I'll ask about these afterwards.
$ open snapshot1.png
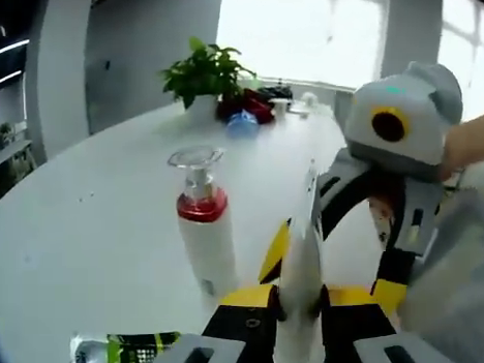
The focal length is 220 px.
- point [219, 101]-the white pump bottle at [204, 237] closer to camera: the white pump bottle at [204, 237]
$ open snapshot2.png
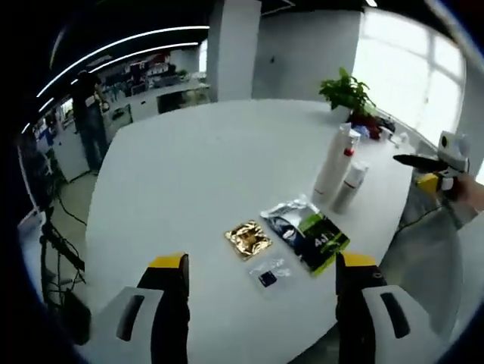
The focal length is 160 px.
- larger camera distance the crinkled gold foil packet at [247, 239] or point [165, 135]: point [165, 135]
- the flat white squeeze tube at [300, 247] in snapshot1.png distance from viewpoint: 8.6 cm
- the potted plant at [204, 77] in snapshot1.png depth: 77.7 cm
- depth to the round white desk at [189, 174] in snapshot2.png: 38.4 cm
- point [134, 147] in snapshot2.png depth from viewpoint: 48.0 cm
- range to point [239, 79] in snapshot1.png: 89.2 cm
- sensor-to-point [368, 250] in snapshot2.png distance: 25.7 cm
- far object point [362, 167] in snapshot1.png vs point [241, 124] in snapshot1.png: point [241, 124] in snapshot1.png
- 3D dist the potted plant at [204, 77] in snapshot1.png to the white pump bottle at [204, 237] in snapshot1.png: 76.4 cm
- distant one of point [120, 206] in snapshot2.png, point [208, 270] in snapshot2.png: point [120, 206] in snapshot2.png
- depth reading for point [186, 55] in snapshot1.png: 209.6 cm
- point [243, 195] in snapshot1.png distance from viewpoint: 41.9 cm
